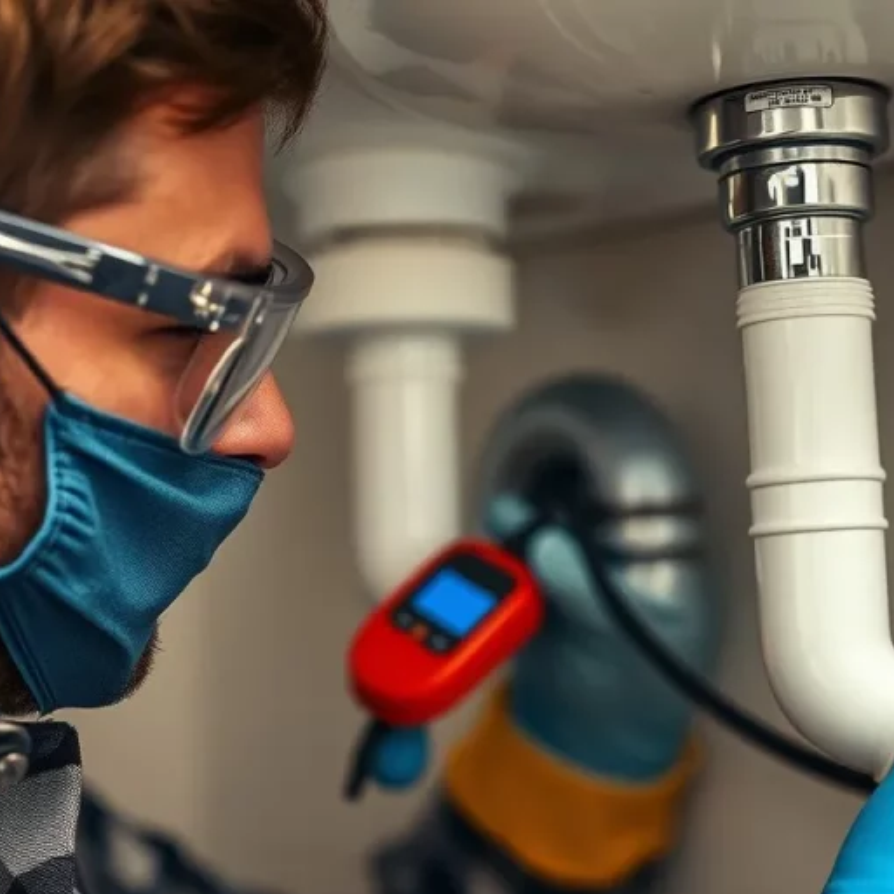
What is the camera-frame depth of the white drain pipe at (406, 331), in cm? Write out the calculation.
Opposite edges: (356, 132), (385, 594)
True size parallel to the image plane ≈ 24.2 cm
Size in the image = sqrt((385 - 356)^2 + (594 - 132)^2) = 463 px
Focal length ≈ 1640 px
Distance = focal length * true size / size in the image = 1640 * 24.2 / 463 = 85.7 cm
